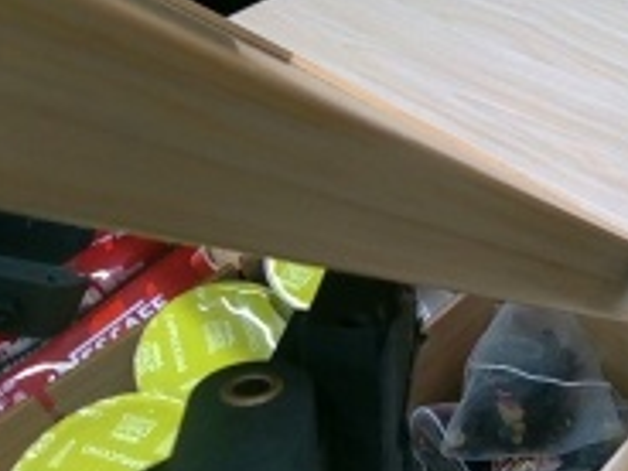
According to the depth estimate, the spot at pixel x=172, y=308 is twenty-five centimetres from the camera.
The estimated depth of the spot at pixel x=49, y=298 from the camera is twenty-five centimetres.
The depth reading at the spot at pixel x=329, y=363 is eight centimetres.
